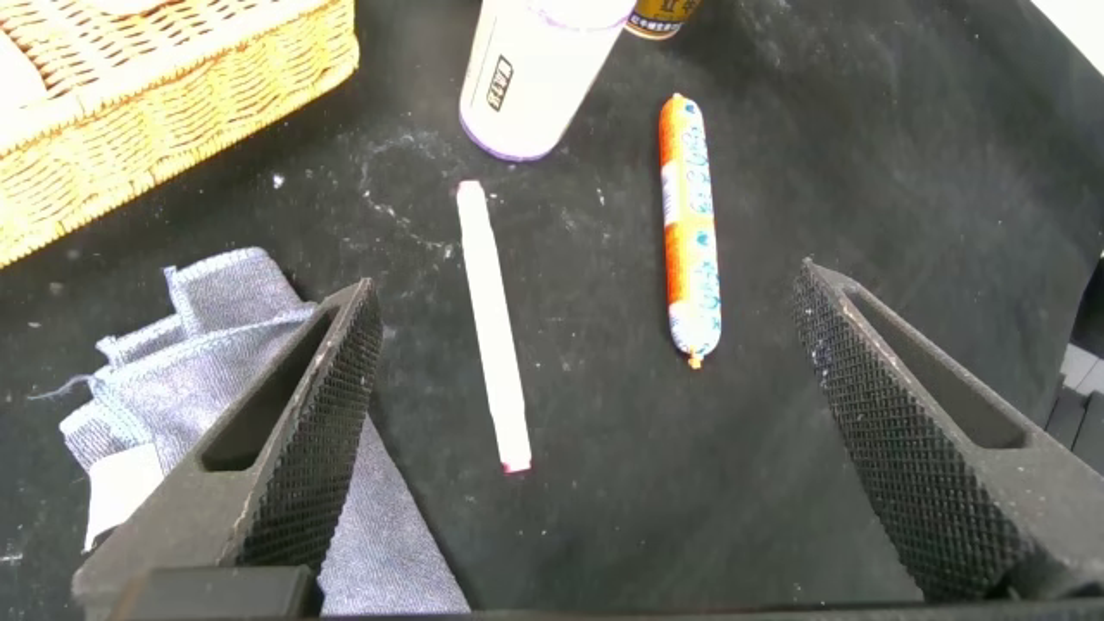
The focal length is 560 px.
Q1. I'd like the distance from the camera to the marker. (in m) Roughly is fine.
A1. About 0.28 m

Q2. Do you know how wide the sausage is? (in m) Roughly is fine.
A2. About 0.03 m

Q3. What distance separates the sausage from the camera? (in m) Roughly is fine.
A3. About 0.32 m

